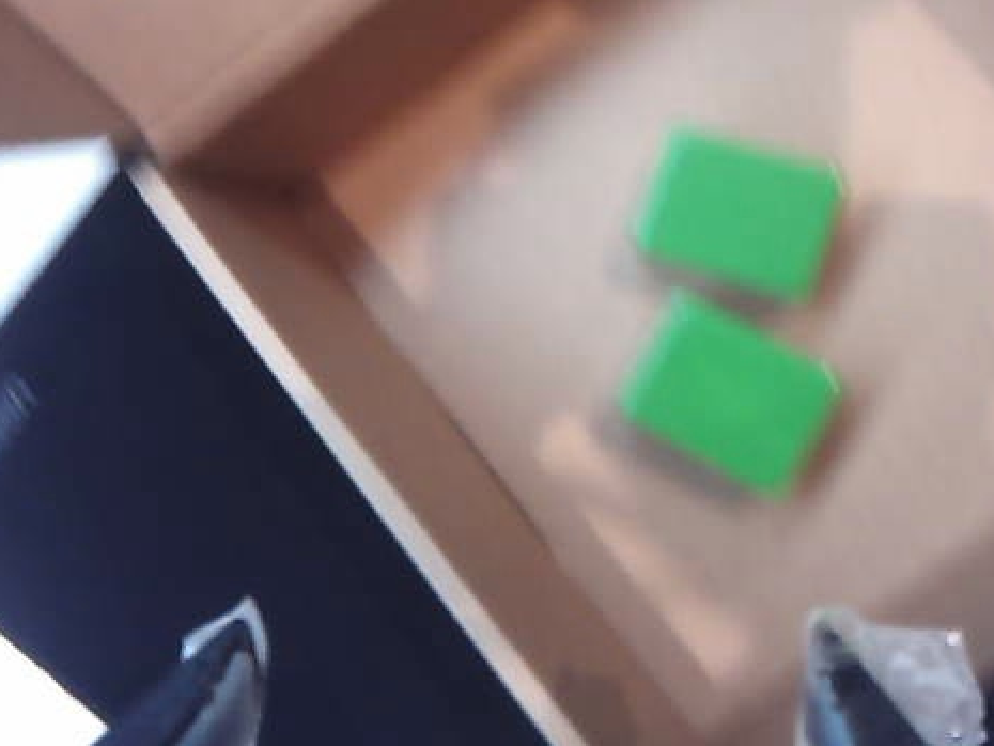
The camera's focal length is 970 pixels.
claw tip to the box seen at (400, 11) distance (cm)	15.5
